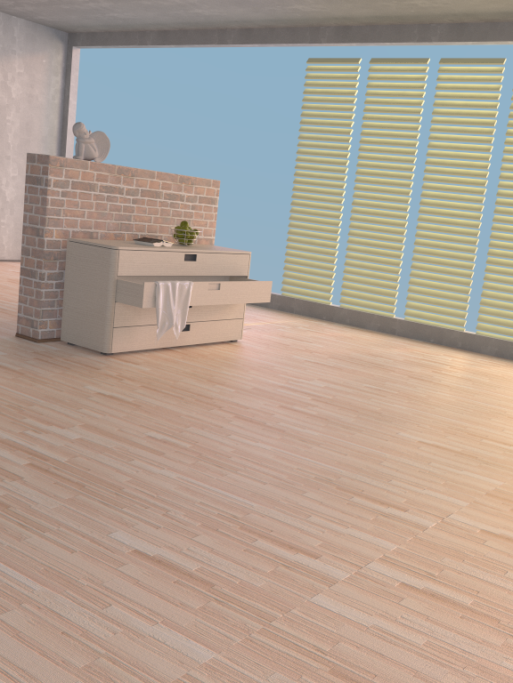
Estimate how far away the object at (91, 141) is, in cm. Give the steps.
Endpoints: (80, 122), (80, 159)
True span: about 22.2 cm
Span in pixels = 159 - 122 = 37 px
Focal length: about 790 px
Depth = focal length * true span / span in pixels = 790 * 22.2 / 37 = 474.0 cm
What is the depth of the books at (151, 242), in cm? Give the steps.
Endpoints: (135, 239), (172, 245)
True span: about 22.3 cm
Span in pixels = sqrt((172 - 135)^2 + (245 - 239)^2) = 37 px
Depth = focal length * true span / span in pixels = 790 * 22.3 / 37 = 476.1 cm
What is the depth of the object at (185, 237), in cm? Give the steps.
Endpoints: (171, 233), (198, 236)
True span: about 17.0 cm
Span in pixels = sqrt((198 - 171)^2 + (236 - 233)^2) = 27 px
Depth = focal length * true span / span in pixels = 790 * 17.0 / 27 = 497.4 cm
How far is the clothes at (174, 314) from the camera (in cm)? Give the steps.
Endpoints: (175, 281), (175, 339)
True span: about 32.9 cm
Span in pixels = 339 - 281 = 58 px
Depth = focal length * true span / span in pixels = 790 * 32.9 / 58 = 448.1 cm
